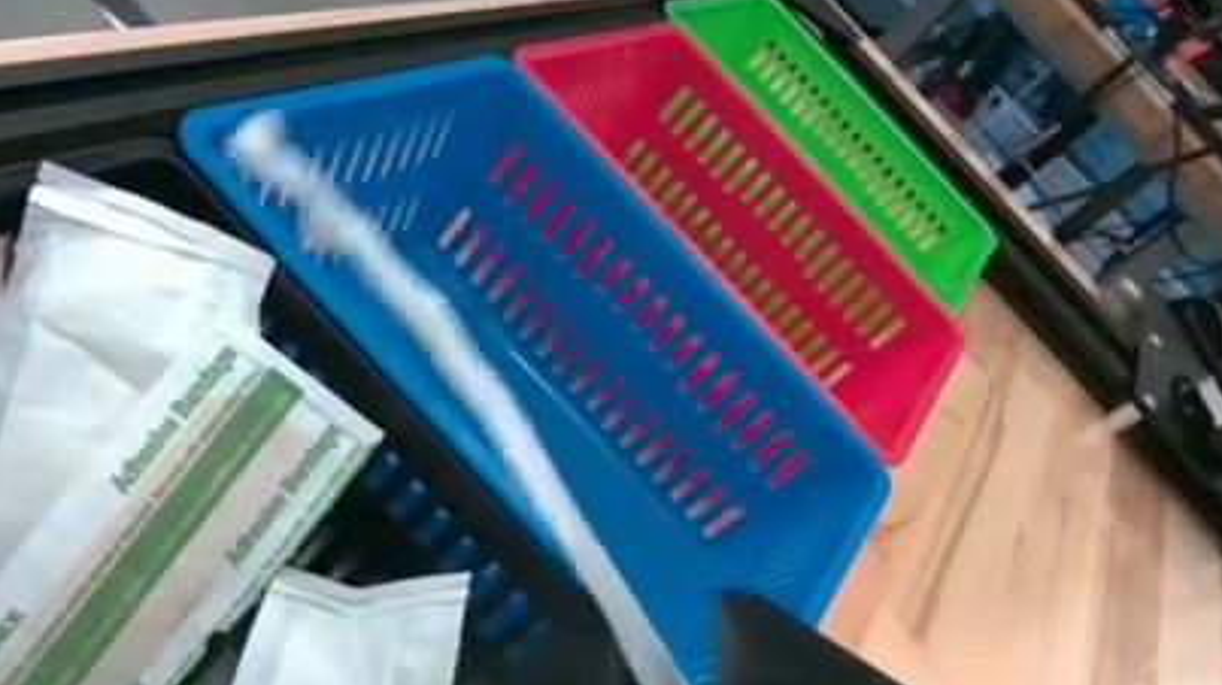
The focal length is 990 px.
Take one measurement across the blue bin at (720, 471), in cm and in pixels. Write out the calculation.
Real span: about 15.2 cm
Edge pixels: (328, 86), (820, 613)
Span in the image = sqrt((820 - 328)^2 + (613 - 86)^2) = 721 px
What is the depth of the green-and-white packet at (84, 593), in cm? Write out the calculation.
Real span: about 3.1 cm
Edge pixels: (25, 544), (184, 675)
Span in the image = sqrt((184 - 25)^2 + (675 - 544)^2) = 206 px
Distance = focal length * real span / span in the image = 990 * 3.1 / 206 = 14.9 cm
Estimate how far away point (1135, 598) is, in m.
0.45
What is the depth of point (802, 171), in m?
0.35
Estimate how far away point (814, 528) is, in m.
0.25
